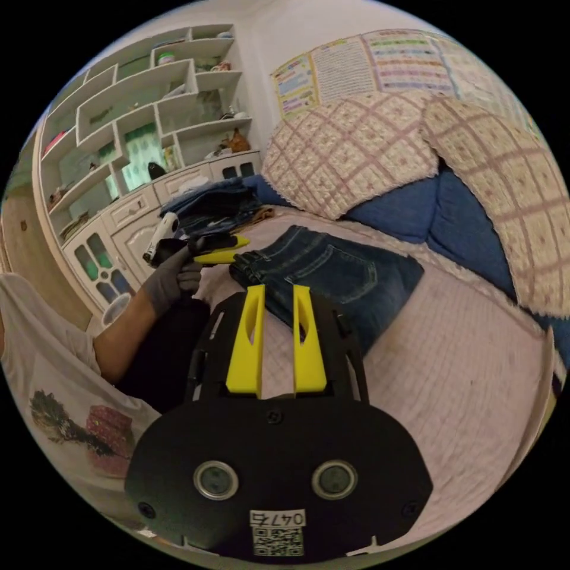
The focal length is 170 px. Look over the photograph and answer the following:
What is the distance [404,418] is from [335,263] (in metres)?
0.435

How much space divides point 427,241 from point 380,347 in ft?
2.014

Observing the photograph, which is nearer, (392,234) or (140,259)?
(392,234)

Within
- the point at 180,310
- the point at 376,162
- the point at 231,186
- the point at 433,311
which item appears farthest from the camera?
the point at 231,186

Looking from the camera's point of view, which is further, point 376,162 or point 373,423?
point 376,162

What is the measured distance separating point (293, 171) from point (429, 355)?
1133 millimetres

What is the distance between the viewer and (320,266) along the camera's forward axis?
19.82 inches

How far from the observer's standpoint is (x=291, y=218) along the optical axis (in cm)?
92.9

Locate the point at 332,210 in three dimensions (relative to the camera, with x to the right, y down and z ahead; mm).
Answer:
(239, -404, 797)

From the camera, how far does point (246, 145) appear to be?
5.059 feet

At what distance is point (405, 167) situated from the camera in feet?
1.578

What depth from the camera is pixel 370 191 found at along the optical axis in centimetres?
61.6

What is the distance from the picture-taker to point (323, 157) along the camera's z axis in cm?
73.2

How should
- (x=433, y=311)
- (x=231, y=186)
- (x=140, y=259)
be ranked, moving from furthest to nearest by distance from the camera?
(x=140, y=259)
(x=231, y=186)
(x=433, y=311)

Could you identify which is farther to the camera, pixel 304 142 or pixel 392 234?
pixel 304 142

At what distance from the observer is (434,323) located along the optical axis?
1.064 ft

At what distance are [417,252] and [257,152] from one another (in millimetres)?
1987

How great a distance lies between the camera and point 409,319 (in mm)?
352

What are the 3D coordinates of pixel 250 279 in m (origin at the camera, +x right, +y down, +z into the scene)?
(-0.106, -0.026, 0.483)

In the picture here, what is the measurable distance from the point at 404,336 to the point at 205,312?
1.789 ft

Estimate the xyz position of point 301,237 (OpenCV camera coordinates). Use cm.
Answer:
(5.4, -19.1, 60.7)

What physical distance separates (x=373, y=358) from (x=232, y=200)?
97.8 centimetres

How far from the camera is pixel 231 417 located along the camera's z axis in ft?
0.143
